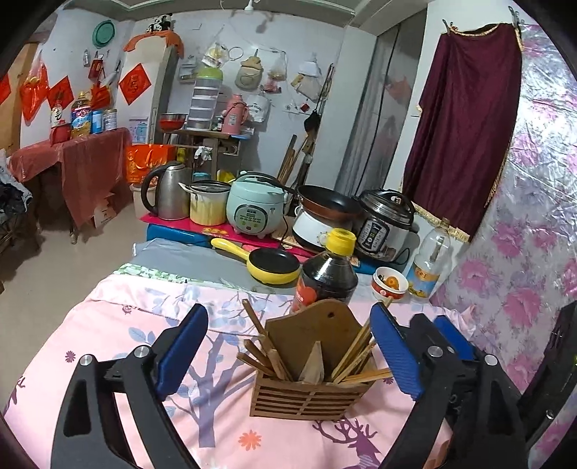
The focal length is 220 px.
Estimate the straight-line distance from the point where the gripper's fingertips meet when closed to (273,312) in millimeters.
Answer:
363

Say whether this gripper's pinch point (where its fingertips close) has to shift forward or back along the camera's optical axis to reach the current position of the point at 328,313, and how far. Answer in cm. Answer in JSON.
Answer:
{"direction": "forward", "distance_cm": 12.2}

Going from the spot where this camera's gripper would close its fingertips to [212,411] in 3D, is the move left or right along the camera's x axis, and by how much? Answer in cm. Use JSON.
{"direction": "left", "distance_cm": 11.2}

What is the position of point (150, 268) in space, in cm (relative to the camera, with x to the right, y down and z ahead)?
(-37.4, 6.2, 51.1)

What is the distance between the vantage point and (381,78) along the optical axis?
157.1cm

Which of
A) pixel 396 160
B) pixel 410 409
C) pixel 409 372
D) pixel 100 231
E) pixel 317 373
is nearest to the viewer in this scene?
pixel 409 372

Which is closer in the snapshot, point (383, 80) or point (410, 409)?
point (410, 409)

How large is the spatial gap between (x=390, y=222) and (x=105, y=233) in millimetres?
1907

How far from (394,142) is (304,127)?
37.03 inches

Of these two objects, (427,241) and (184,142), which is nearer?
(427,241)

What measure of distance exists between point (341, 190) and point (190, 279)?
1.925 meters

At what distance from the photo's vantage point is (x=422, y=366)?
6.9 centimetres

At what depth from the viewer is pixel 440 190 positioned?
720mm

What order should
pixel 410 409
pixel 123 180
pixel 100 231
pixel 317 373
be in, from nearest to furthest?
pixel 317 373, pixel 410 409, pixel 100 231, pixel 123 180

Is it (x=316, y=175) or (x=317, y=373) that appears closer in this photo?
(x=317, y=373)

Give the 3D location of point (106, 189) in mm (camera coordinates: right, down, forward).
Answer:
(-1454, -444, 1271)

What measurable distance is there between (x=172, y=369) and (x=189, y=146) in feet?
6.447

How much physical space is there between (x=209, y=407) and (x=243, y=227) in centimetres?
61.0

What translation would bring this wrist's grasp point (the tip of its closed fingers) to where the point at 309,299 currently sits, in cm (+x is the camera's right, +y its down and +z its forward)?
(2.5, 2.9, 13.0)

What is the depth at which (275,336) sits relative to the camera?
261mm

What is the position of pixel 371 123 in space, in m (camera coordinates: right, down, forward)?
(0.797, -1.190, 1.828)

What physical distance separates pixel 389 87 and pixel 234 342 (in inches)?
95.72

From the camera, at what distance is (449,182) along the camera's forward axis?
2.169 feet

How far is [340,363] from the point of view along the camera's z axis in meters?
0.267

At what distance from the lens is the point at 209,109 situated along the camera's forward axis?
1.559 metres

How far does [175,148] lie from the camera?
1.545 metres

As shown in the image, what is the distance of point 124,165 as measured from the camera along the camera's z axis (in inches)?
54.79
